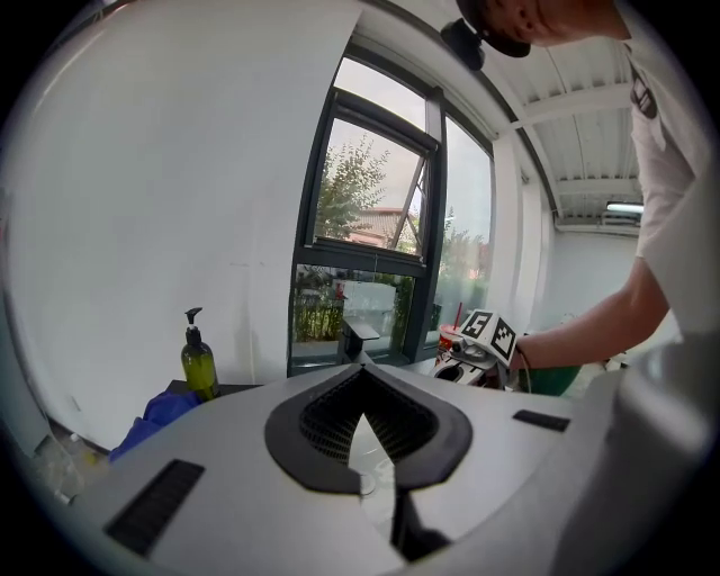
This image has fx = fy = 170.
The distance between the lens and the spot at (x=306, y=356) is 0.890 m.
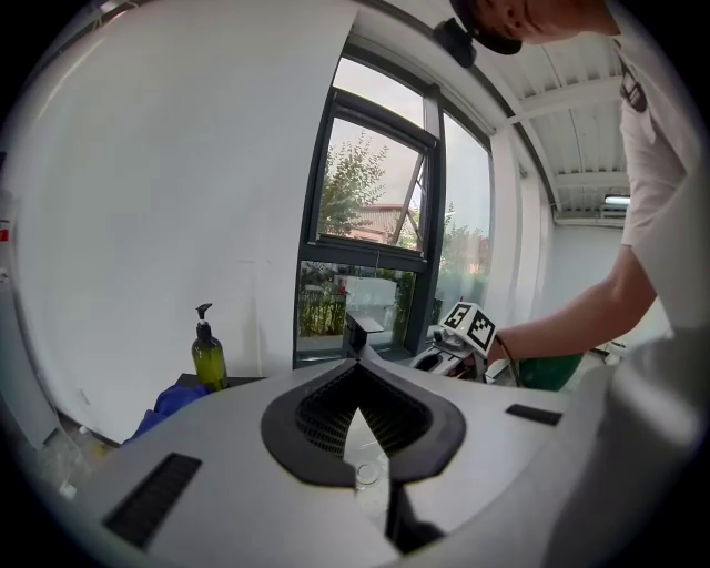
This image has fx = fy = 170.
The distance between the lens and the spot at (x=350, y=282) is 0.914 m.
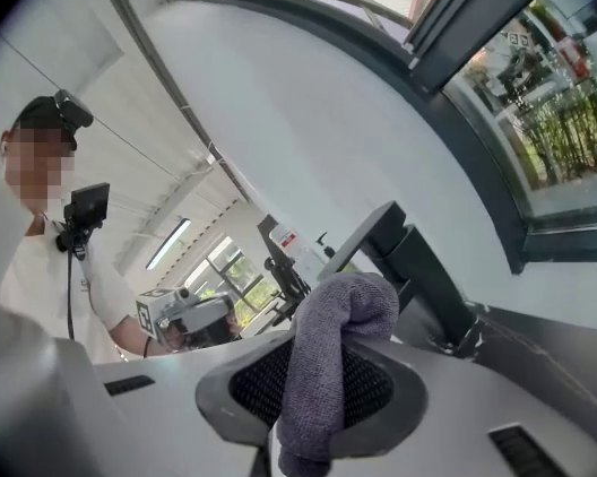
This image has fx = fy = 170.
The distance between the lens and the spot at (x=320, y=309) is 0.093 m.
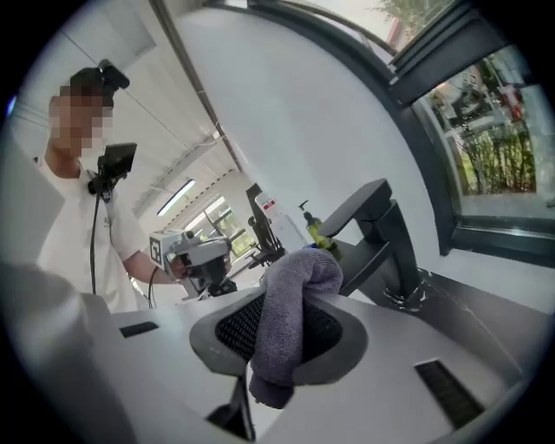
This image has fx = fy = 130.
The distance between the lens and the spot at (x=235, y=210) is 4.056 m.
